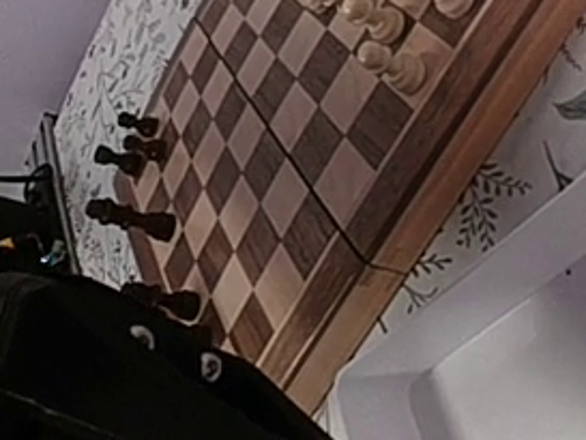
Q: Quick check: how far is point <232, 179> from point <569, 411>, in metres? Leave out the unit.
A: 0.228
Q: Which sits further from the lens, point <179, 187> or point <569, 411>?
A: point <179, 187>
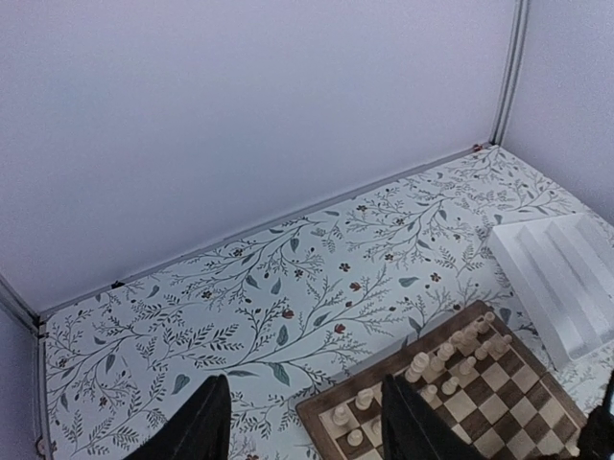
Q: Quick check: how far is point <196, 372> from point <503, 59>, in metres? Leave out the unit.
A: 0.925
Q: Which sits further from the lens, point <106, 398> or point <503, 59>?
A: point <503, 59>
